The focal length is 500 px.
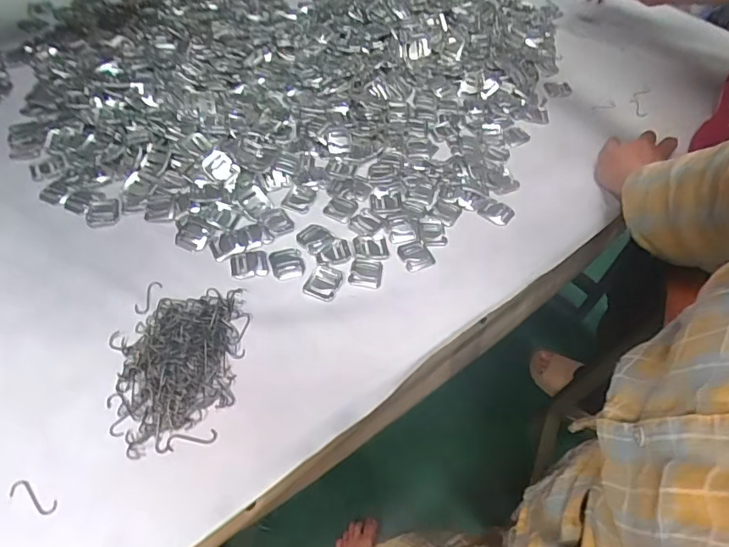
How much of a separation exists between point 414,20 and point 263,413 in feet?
1.963

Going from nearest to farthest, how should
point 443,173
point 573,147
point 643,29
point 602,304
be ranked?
point 443,173, point 573,147, point 643,29, point 602,304

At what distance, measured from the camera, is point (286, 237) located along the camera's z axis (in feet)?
1.667

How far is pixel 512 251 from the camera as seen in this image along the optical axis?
524mm

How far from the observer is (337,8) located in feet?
2.387

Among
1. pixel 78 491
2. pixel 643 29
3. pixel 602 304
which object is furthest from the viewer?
pixel 602 304

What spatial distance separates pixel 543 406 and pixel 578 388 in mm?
232

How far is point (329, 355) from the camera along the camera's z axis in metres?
0.435

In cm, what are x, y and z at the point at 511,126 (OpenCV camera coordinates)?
(18.9, -18.9, 64.4)

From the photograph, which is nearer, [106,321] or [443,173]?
[106,321]

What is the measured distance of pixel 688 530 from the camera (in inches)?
7.52

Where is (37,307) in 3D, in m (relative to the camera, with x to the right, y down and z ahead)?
(-0.292, 0.031, 0.449)

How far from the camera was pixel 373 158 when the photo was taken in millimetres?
587

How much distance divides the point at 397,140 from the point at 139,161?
0.293m

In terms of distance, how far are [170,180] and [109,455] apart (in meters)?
0.289

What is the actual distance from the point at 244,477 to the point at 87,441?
12.3 centimetres

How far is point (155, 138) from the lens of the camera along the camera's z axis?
0.555 m

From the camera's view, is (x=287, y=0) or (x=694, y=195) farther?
(x=287, y=0)

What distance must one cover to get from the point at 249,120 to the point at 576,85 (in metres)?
0.461

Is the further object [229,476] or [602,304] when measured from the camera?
[602,304]

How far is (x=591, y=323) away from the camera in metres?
1.271

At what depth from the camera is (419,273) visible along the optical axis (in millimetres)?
497

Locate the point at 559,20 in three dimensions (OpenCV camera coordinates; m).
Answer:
(0.311, -0.404, 0.802)
